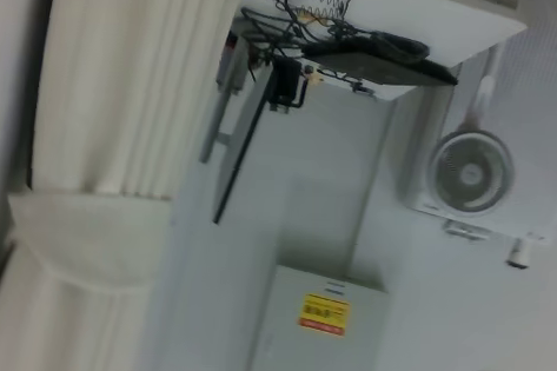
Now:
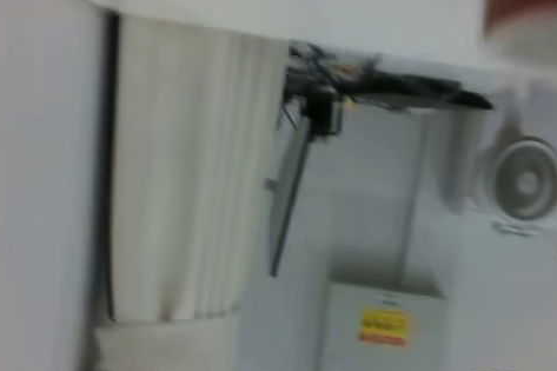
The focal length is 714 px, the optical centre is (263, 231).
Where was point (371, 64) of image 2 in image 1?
[342, 11]
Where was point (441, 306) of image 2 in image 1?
[382, 300]
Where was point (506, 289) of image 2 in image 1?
[448, 290]
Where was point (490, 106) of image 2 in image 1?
[453, 81]
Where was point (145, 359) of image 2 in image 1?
[61, 230]
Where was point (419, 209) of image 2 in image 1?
[373, 200]
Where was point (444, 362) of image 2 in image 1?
[379, 356]
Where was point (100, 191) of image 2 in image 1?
[31, 32]
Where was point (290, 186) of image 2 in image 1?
[244, 133]
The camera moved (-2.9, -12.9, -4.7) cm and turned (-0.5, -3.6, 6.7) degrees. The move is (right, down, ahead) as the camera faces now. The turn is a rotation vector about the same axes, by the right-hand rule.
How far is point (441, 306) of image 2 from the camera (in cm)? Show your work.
In image 1: (382, 300)
Lens distortion: small
Without the rotation = (382, 300) rotated by (0.5, 3.6, -6.7) degrees = (435, 277)
Shift in y = 277 - 306 = -29 px
Pixels from centre = 277 - 231 = 46 px
Depth = (focal length × move down - pixels from centre × move ahead) / shift = (714 × (-12.9) - 46 × (-4.7)) / (-29) = (-9210.6 - (-216.2)) / (-29) = -8994.4 / (-29) = 310.2 cm
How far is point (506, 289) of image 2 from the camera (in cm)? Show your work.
In image 1: (448, 290)
Lens distortion: small
Without the rotation = (448, 290) rotated by (0.5, 3.6, -6.7) degrees = (502, 260)
Shift in y = 260 - 289 = -29 px
Pixels from centre = 260 - 231 = 29 px
Depth = (focal length × move down - pixels from centre × move ahead) / shift = (714 × (-12.9) - 29 × (-4.7)) / (-29) = (-9210.6 - (-136.3)) / (-29) = -9074.3 / (-29) = 312.9 cm
